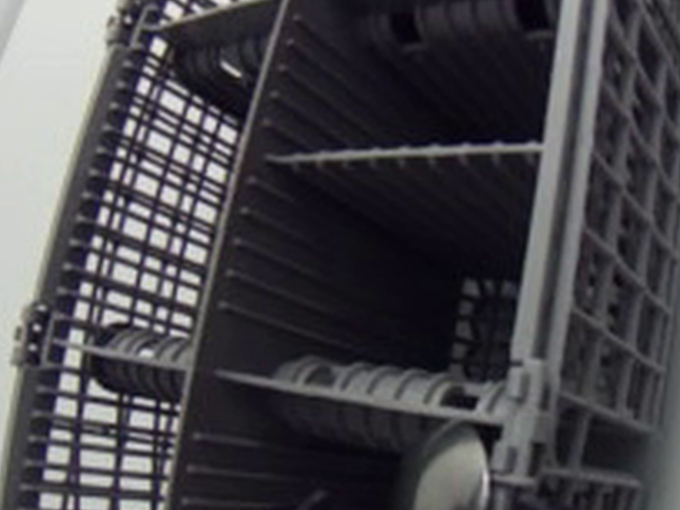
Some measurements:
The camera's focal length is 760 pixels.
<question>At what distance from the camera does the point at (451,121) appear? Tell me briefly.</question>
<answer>The camera sees the point at (451,121) at a depth of 228 millimeters.</answer>
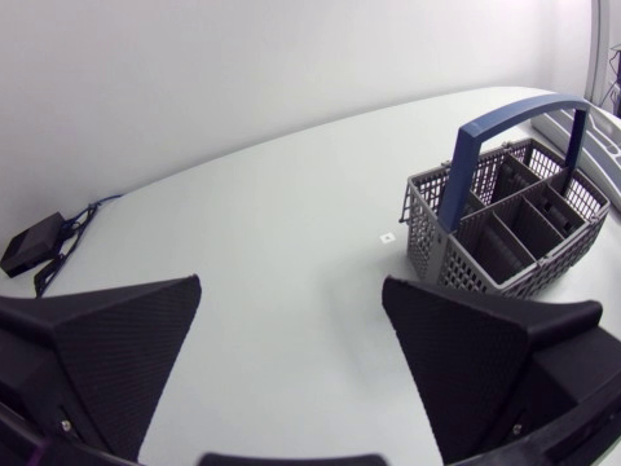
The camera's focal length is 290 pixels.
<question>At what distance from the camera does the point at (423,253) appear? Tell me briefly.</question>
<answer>The camera sees the point at (423,253) at a depth of 306 millimeters.</answer>
